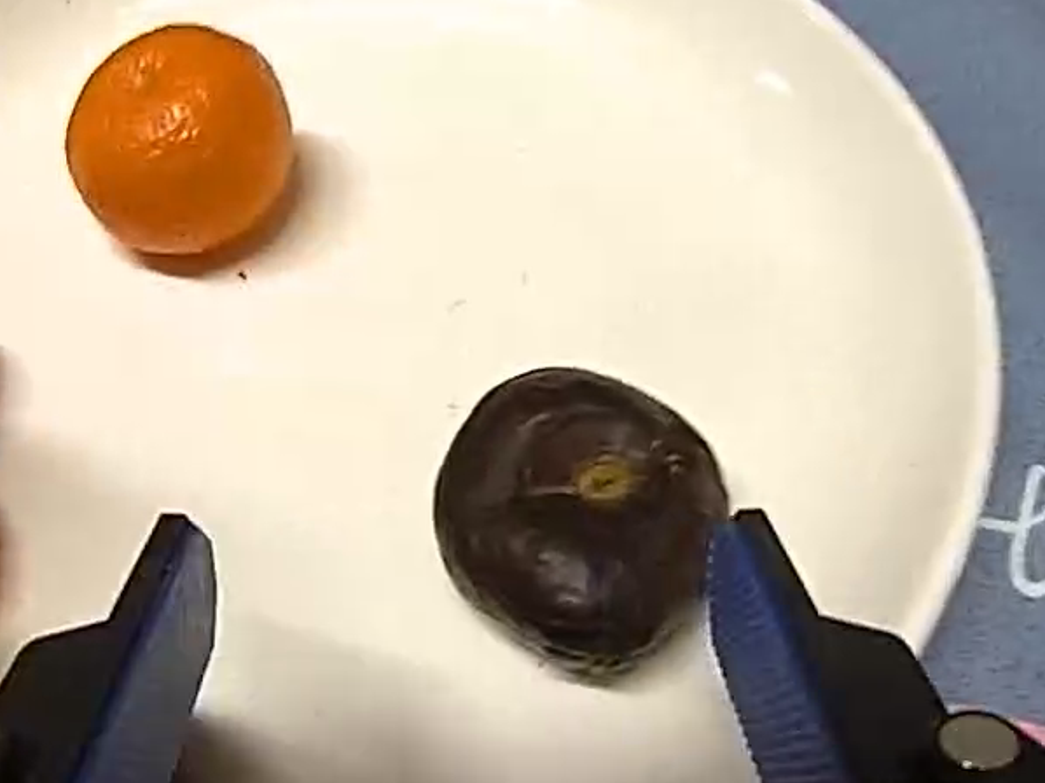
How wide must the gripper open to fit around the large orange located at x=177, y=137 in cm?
4.4 cm.
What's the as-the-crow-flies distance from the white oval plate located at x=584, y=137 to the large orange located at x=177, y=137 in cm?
8.6 cm.
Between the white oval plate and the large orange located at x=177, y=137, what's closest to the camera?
The large orange.
